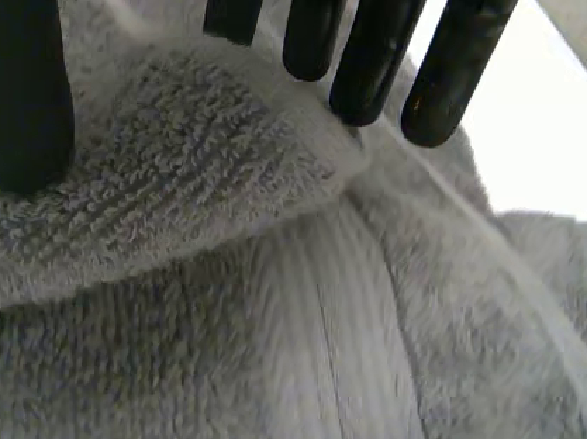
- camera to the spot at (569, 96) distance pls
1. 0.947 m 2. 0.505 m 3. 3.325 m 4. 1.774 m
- 2
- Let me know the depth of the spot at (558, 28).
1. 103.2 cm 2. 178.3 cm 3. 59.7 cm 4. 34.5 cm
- 3
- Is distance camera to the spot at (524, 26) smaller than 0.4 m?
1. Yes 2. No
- 2
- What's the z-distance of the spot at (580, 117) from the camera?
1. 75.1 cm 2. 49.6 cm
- 2
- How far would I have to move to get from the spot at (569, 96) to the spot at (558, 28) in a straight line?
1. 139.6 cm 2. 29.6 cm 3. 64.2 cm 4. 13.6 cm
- 4
